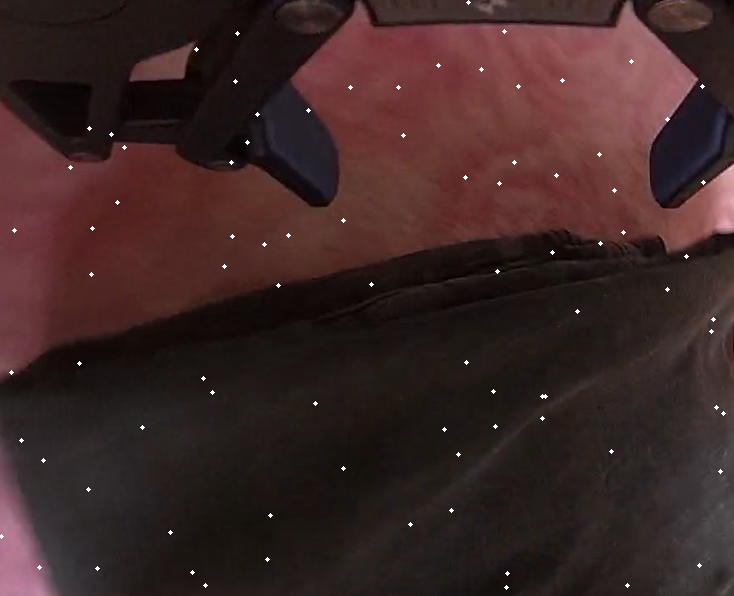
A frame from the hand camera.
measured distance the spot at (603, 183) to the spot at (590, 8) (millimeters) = 244
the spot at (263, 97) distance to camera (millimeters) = 87
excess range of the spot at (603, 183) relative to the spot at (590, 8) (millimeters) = 226
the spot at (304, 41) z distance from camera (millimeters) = 74
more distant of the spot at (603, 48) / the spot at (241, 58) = spot at (603, 48)
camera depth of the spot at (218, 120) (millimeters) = 94
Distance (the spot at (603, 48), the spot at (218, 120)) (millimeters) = 249
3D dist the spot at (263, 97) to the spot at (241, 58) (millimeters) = 10
